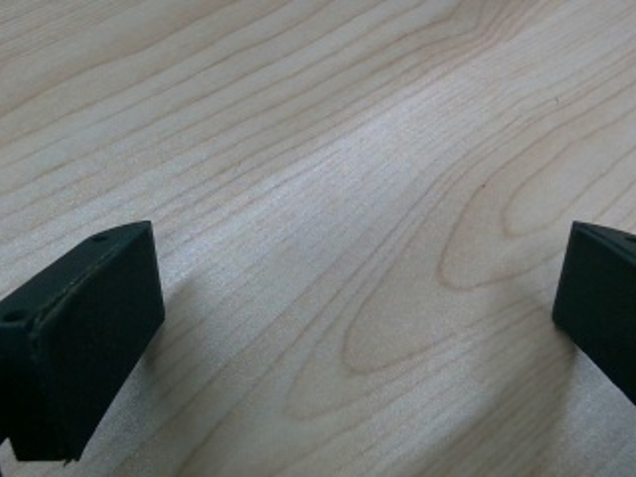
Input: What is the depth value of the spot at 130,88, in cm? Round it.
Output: 10 centimeters.
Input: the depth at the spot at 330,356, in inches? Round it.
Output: 3 inches.
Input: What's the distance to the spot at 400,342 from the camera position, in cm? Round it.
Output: 7 centimeters.
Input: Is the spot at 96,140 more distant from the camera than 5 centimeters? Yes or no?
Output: Yes.
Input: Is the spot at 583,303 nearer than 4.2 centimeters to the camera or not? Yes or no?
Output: No.
